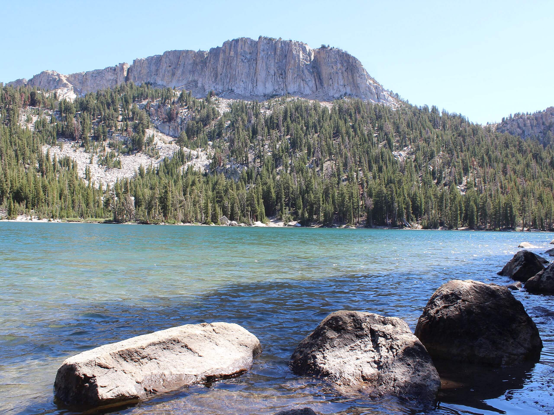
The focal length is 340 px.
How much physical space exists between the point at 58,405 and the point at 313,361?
14.6 ft

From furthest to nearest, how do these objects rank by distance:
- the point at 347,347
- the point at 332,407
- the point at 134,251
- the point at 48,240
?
the point at 48,240
the point at 134,251
the point at 347,347
the point at 332,407

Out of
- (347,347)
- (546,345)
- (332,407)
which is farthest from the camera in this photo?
(546,345)

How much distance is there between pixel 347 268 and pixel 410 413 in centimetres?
1797

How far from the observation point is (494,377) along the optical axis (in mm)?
6770

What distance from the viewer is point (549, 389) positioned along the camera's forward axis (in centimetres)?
616

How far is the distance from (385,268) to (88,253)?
24.3m

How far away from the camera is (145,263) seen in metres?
23.8

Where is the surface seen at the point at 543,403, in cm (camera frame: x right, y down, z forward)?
(436, 322, 564)

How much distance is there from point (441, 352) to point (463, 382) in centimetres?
117

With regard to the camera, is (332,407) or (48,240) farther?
(48,240)

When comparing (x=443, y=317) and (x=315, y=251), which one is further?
(x=315, y=251)

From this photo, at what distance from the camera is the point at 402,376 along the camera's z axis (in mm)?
6219

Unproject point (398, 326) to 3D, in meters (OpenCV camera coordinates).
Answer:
(2.53, 2.48, 7.16)

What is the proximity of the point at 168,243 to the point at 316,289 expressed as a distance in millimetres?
30652

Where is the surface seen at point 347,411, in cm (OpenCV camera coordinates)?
(110, 320, 541)

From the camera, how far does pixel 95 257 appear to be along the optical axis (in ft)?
87.5

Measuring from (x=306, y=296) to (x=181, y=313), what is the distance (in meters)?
5.20

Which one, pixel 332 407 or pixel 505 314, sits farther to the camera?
pixel 505 314

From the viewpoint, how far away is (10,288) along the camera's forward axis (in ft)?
48.0

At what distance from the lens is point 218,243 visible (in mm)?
44250

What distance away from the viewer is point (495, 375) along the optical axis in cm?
690

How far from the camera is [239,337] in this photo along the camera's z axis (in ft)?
25.3
